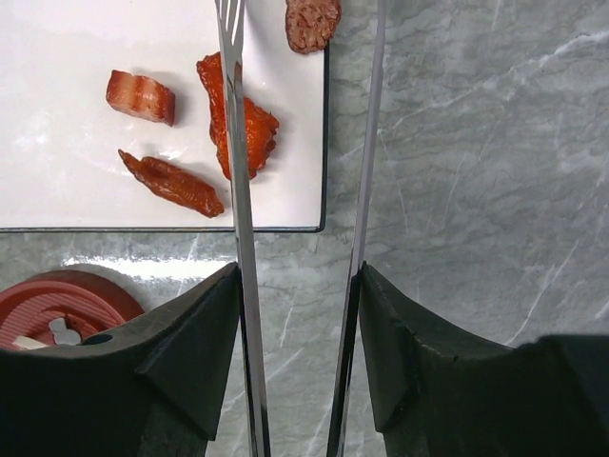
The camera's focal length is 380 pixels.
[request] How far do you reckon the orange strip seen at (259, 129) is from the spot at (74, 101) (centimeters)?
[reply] 11.7
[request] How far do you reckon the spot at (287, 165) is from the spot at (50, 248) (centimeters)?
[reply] 17.1
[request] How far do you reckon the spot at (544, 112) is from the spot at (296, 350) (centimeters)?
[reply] 22.3
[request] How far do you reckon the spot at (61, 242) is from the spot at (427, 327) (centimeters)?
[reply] 25.3
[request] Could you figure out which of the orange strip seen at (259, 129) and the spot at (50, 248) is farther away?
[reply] spot at (50, 248)
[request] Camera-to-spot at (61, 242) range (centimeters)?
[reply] 24.7
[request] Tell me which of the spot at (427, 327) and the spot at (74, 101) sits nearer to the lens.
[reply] spot at (427, 327)
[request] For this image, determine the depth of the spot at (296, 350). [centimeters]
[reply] 25.9
